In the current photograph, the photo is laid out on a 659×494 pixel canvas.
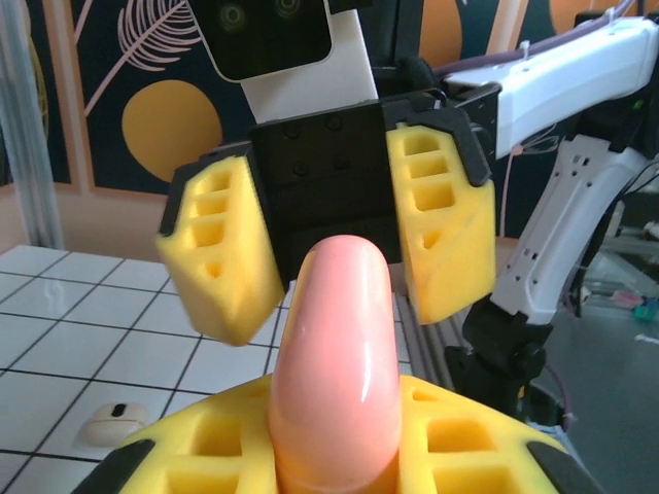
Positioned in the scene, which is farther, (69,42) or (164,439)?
(69,42)

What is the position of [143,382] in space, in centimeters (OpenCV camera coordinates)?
(-22.1, 16.0, 48.7)

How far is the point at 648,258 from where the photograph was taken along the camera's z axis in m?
0.998

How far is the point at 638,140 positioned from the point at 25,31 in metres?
0.854

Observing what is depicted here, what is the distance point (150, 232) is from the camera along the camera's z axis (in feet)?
2.596

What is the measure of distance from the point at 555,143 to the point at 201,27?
738 millimetres

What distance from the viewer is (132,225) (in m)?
0.787

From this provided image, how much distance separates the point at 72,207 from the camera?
776 mm

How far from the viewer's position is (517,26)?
64.0cm

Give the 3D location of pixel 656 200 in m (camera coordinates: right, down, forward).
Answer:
(0.781, -0.117, 0.957)

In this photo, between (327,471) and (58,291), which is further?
(58,291)

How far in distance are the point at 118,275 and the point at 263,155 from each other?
635mm

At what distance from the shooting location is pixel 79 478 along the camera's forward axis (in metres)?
0.375

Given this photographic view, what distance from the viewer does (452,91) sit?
0.281m

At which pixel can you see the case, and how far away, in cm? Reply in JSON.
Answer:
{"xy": [335, 351], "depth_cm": 6.2}

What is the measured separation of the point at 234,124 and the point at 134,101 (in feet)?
0.571

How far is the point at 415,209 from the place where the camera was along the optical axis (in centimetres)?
10.7
